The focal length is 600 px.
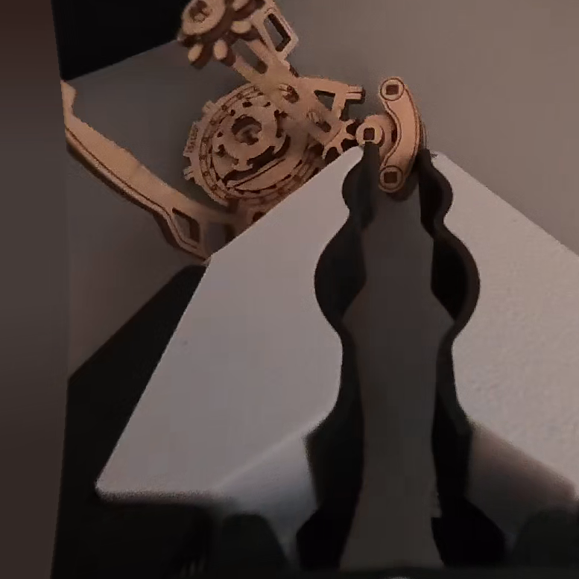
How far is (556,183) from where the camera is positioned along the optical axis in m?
0.157

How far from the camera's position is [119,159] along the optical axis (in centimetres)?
14.7

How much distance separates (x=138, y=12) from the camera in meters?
0.206

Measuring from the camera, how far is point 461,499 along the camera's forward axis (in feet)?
0.503

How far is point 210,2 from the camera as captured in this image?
14.0cm

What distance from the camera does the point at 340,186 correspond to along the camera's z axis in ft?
0.376

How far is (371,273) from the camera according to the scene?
0.567 feet
